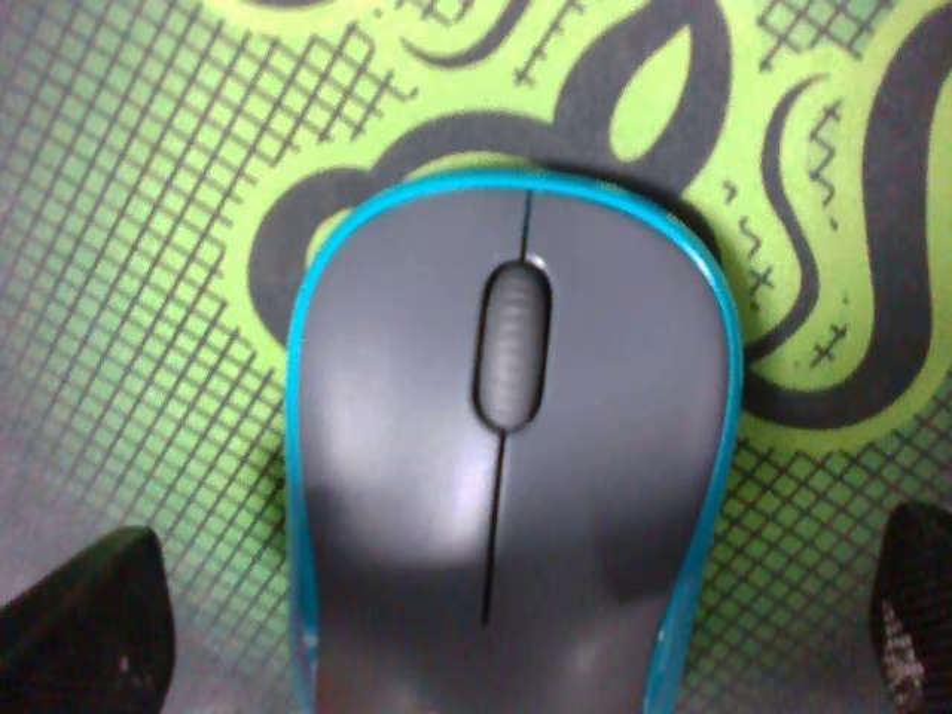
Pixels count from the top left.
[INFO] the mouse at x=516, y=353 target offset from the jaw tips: 0 millimeters right, 36 millimeters up, 6 millimeters back
